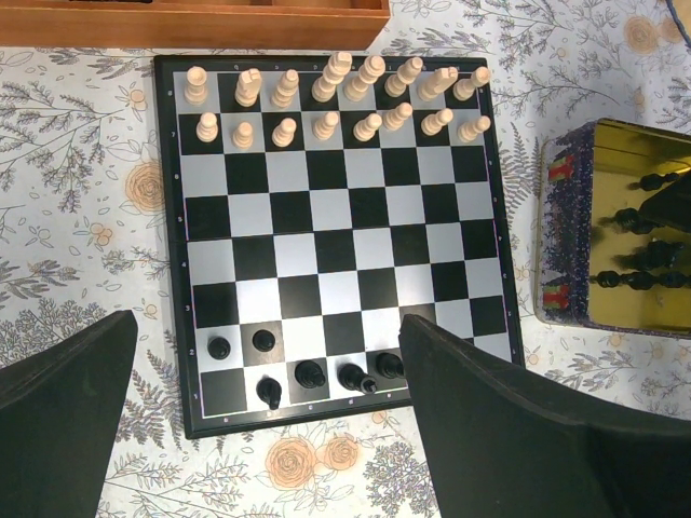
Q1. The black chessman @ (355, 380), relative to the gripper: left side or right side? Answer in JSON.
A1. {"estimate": "right"}

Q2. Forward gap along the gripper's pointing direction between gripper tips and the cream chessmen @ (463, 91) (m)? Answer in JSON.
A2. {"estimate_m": 0.277}

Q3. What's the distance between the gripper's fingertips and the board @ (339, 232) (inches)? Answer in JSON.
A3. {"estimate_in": 8.7}

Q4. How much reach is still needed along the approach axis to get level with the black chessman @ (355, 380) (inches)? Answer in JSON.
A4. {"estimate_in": 2.9}

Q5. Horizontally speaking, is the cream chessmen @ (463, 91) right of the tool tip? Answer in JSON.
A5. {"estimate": true}

